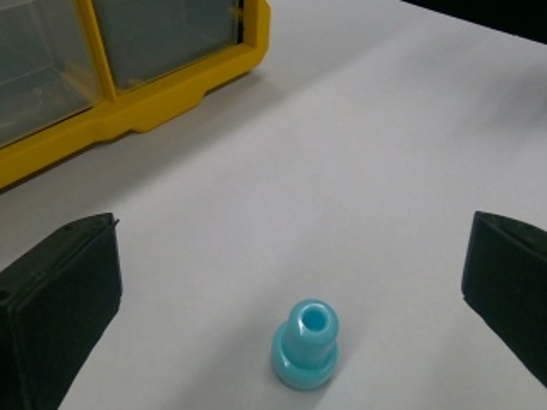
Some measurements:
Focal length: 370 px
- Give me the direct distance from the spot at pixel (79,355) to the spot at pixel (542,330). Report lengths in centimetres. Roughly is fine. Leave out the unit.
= 9
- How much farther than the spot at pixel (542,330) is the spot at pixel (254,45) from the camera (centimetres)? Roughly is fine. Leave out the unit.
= 21
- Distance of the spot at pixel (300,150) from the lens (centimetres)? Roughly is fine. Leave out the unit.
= 25
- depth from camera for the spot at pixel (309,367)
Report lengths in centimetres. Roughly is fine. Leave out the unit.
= 14
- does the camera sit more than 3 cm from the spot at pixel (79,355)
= yes
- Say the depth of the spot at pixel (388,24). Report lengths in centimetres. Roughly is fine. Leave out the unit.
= 40
